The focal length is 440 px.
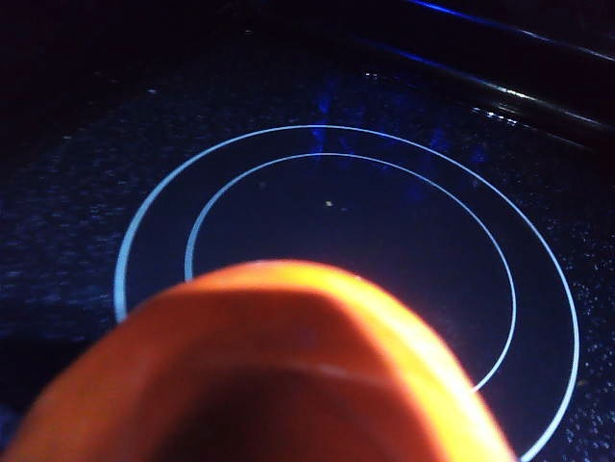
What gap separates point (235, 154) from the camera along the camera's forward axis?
0.607ft

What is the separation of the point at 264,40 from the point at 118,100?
9.5 centimetres

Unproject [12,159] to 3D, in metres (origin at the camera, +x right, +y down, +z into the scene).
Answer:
(-0.113, -0.026, 0.165)

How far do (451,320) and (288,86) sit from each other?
0.469 ft

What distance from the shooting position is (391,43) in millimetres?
254

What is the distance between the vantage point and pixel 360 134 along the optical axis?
206 mm

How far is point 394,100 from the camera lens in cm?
23.0

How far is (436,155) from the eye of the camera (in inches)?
8.00

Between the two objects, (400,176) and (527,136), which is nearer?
(400,176)

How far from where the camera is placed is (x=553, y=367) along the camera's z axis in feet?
0.455

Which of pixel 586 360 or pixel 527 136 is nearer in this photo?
pixel 586 360

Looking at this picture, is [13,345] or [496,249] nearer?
[13,345]

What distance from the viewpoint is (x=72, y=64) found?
197 millimetres

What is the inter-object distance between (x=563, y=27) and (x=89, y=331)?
0.834 ft

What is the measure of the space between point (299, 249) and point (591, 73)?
18.6 cm

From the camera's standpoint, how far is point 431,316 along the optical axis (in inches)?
5.73

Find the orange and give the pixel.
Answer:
[269, 370]

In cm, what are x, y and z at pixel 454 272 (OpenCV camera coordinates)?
(5.1, 1.6, 15.9)
